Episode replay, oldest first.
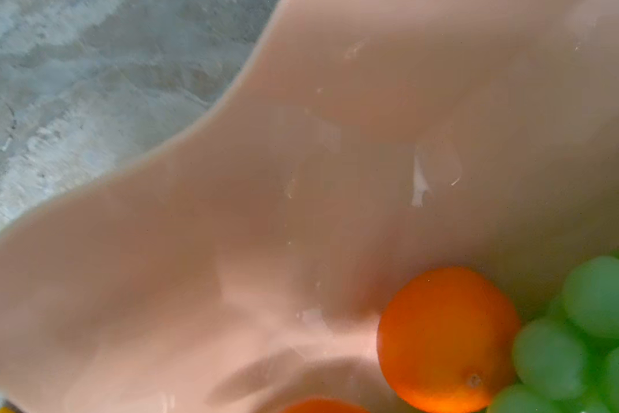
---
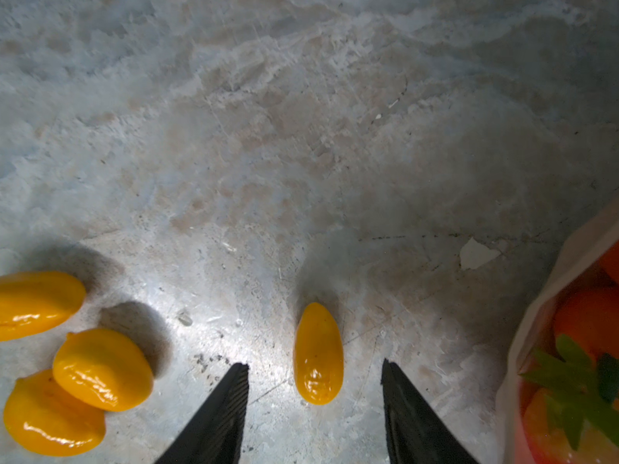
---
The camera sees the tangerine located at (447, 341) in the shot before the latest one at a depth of 0.10 m.
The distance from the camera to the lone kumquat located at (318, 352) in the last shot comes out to 0.11 m.
